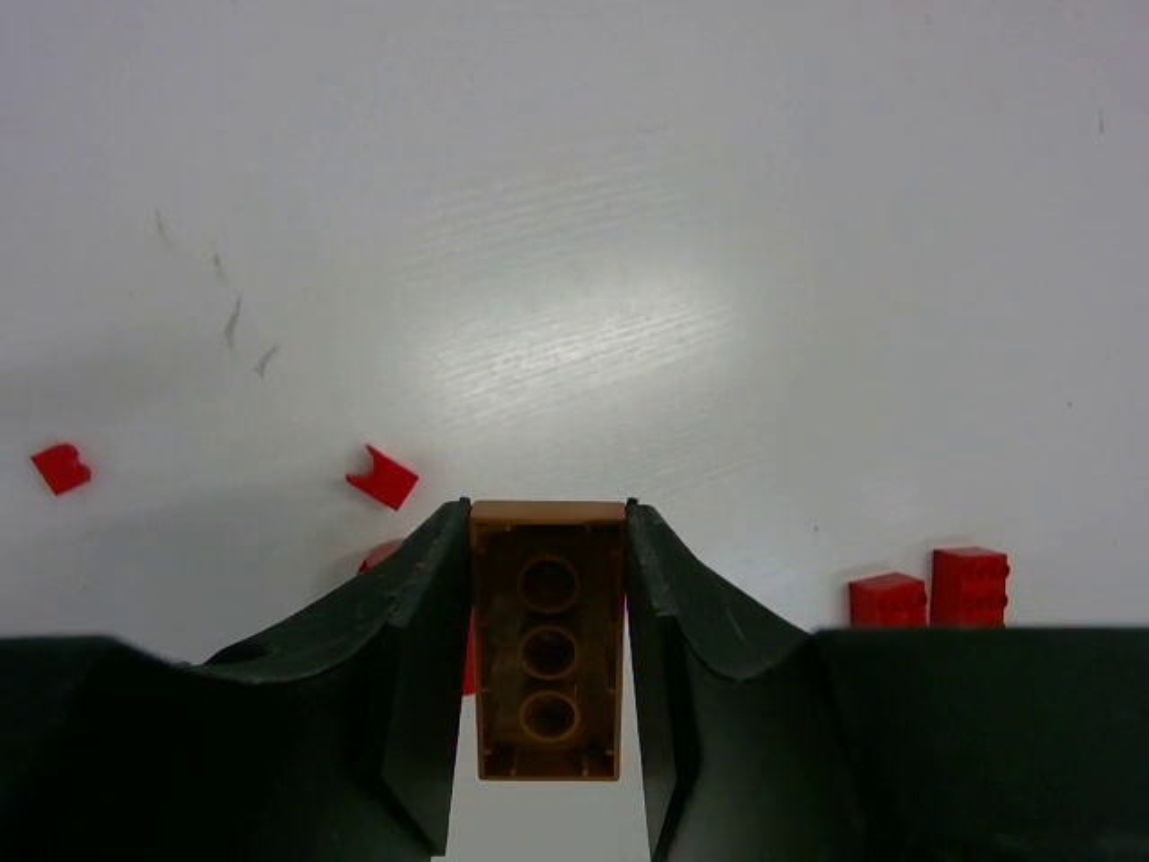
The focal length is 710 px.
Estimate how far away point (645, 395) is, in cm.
31.5
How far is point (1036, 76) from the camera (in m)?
0.383
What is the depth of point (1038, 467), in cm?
39.8
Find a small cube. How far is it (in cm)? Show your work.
Location: (884, 600)
Edge pixels: (850, 599), (925, 599)
Size in pixels = 925 - 850 = 75 px
Real size ≈ 3.6 cm
Distance = focal length · real size / size in pixels = 710 · 3.6 / 75 = 34.1 cm
